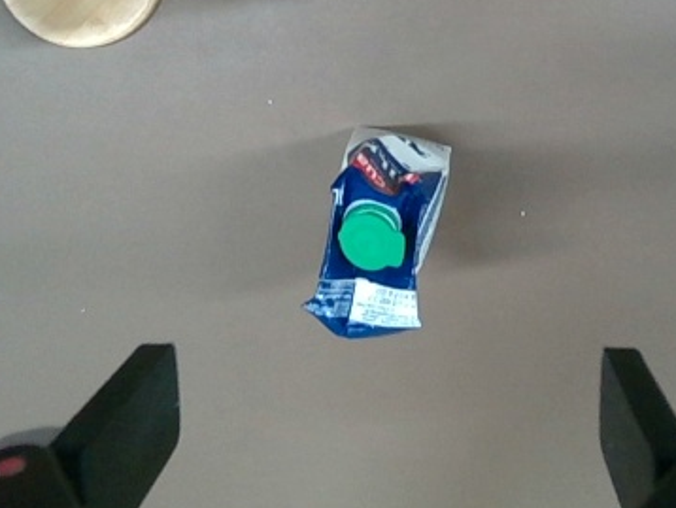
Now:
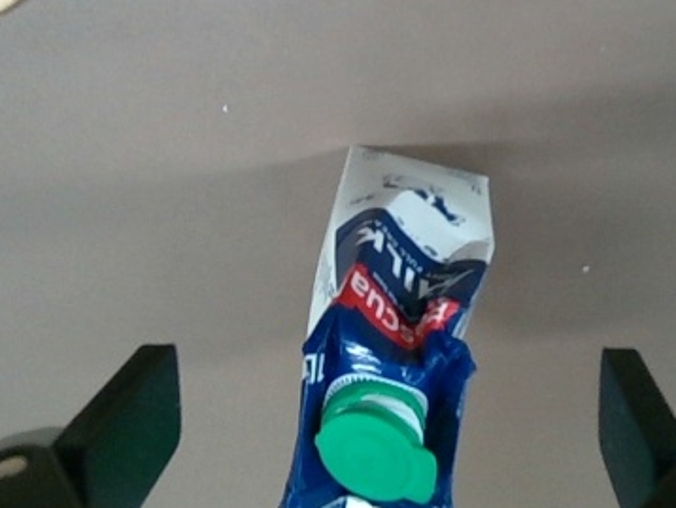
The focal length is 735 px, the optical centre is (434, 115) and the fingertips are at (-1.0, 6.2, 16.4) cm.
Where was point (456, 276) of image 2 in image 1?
[422, 179]
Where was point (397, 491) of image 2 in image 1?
[383, 262]
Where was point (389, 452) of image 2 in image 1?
[378, 236]
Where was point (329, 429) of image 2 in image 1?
[345, 227]
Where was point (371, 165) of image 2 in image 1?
[369, 131]
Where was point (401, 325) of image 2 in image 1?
[387, 188]
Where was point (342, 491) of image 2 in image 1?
[353, 270]
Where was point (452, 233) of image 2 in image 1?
[420, 160]
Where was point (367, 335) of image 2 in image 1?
[367, 184]
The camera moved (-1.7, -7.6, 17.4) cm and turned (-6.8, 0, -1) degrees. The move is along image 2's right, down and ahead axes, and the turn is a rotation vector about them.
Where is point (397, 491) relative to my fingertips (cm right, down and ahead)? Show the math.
Same point in image 1: (383, 262)
Lens distortion: small
Corrected for the turn = (383, 262) rotated by (6.8, 0, 1) degrees = (382, 172)
Shift in y = 172 − 491 = -319 px
Pixels from centre = 172 − 115 = 57 px
Depth = (focal length × move down − pixels from centre × move ahead) / shift = (735 × (-7.6) − 57 × 17.4) / (-319) = (-5586 − 991.8) / (-319) = -6577.8 / (-319) = 20.6 cm
Right of the camera = (x − centre x) × depth / focal length = (397 − 434) × 20.6 / 735 = -1.0 cm
Down from the camera = (y − centre y) × depth / focal length = (491 − 115) × 20.6 / 735 = 10.5 cm
From the fingertips = (right, down, depth) − fingertips = (-1.0, 10.5, 20.6) − (-1.0, 6.2, 16.4) = (0.0, 4.3, 4.2) cm
Would the fingertips close on that exact spot? no
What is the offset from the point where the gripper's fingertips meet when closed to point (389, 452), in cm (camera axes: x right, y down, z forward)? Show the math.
Same point in image 1: (378, 236)
Lens distortion: small
Corrected for the turn = (378, 236) rotated by (6.8, 0, 1) degrees = (377, 147)
Shift in y = 147 − 452 = -305 px
Pixels from centre = 147 − 115 = 32 px
Depth = (focal length × move down − pixels from centre × move ahead) / shift = (735 × (-7.6) − 32 × 17.4) / (-305) = (-5586 − 556.8) / (-305) = -6142.8 / (-305) = 20.1 cm
Right of the camera = (x − centre x) × depth / focal length = (389 − 434) × 20.1 / 735 = -1.2 cm
Down from the camera = (y − centre y) × depth / focal length = (452 − 115) × 20.1 / 735 = 9.2 cm
From the fingertips = (right, down, depth) − fingertips = (-1.2, 9.2, 20.1) − (-1.0, 6.2, 16.4) = (-0.2, 3.0, 3.7) cm
Would the fingertips close on that exact spot? no
